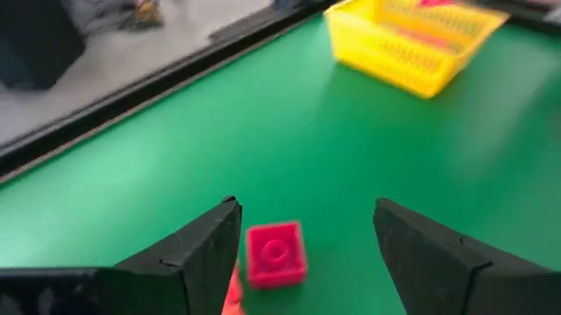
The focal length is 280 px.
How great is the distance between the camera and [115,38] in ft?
7.720

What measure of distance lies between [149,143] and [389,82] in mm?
267

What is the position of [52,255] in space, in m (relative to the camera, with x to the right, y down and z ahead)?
(-0.168, 0.070, 0.204)

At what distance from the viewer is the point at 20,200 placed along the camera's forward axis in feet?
0.779

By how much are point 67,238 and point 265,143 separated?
175 millimetres

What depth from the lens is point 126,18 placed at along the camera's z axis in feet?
8.526

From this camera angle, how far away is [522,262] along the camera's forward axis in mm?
60

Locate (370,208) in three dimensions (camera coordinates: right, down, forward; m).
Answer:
(0.068, 0.038, 0.221)

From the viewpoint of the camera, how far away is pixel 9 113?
1.754 m

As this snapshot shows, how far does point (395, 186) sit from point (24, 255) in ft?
0.942

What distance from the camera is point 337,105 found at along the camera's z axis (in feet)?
0.994

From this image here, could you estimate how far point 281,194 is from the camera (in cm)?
23.2

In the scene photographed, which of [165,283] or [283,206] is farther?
[283,206]

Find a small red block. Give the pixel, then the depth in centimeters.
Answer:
[275,254], 18.0 centimeters

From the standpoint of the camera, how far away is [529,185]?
228 mm

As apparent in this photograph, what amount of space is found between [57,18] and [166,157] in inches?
97.28

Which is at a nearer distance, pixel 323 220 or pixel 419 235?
pixel 419 235

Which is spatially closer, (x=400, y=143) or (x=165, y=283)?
(x=165, y=283)
